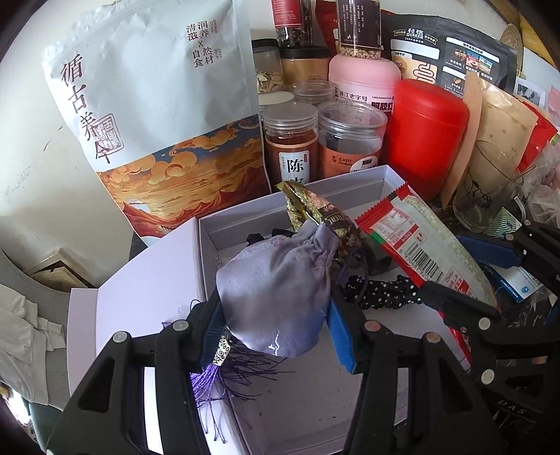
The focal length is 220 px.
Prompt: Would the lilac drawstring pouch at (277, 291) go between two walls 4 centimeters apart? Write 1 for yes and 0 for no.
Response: 0

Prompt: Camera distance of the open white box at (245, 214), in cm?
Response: 22 centimeters

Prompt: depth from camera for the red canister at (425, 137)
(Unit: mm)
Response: 189 millimeters

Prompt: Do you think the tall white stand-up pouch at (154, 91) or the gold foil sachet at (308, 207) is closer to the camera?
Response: the tall white stand-up pouch

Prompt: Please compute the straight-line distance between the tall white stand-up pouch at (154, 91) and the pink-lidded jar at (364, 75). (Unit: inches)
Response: 9 inches

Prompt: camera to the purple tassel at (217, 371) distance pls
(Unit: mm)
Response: 113 millimeters

